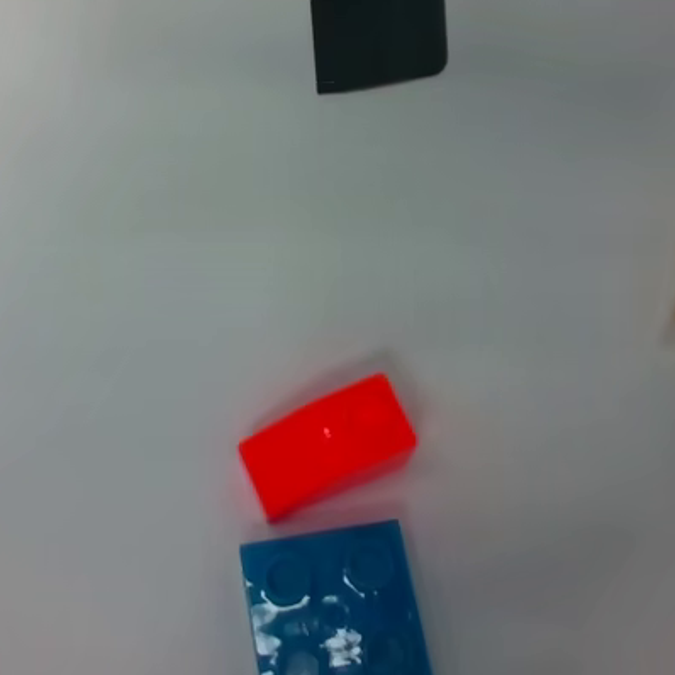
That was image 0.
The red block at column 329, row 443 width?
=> 18 mm
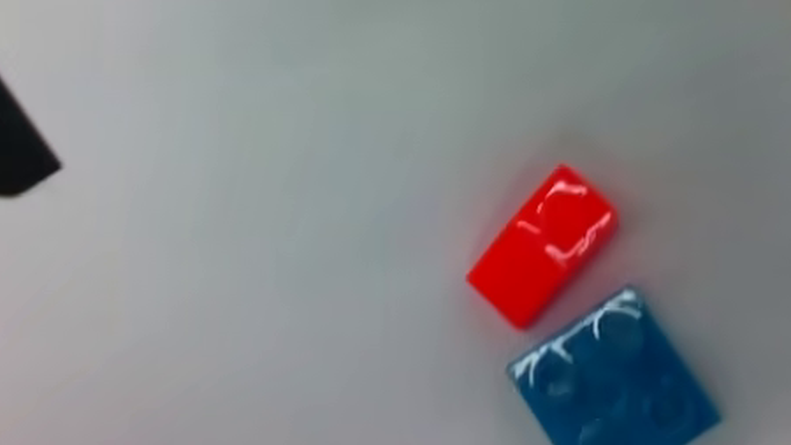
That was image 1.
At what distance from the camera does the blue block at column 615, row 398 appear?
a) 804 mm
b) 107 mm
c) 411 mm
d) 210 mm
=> d) 210 mm
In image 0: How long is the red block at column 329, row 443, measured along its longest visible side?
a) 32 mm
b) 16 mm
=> a) 32 mm
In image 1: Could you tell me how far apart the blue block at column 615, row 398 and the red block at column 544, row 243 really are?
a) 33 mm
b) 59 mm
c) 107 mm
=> a) 33 mm
